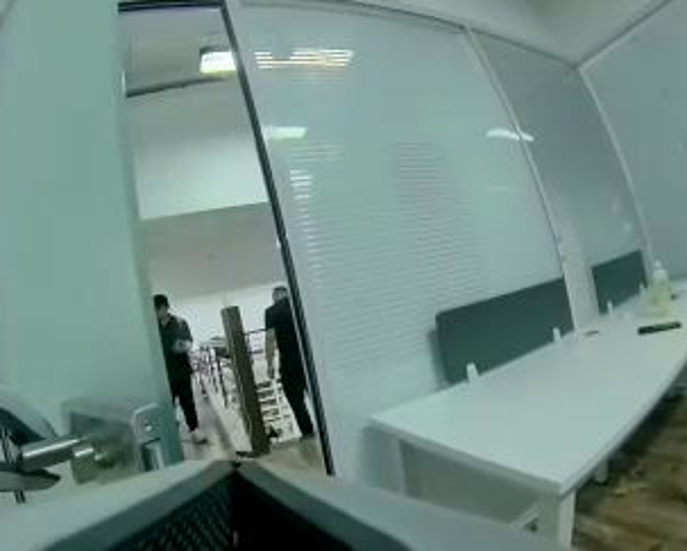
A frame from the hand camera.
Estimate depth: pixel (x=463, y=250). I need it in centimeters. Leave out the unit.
121.1
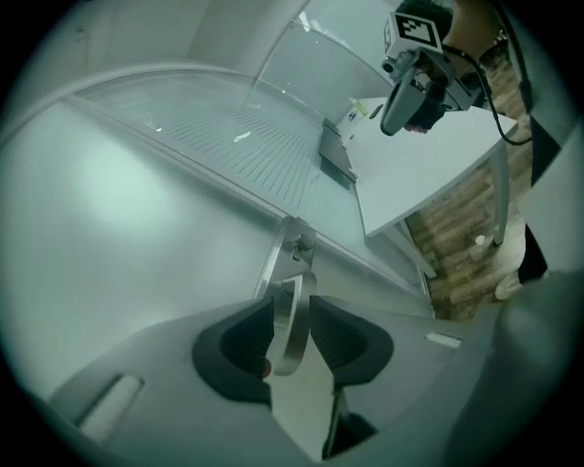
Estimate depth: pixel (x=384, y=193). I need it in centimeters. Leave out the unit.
40.1
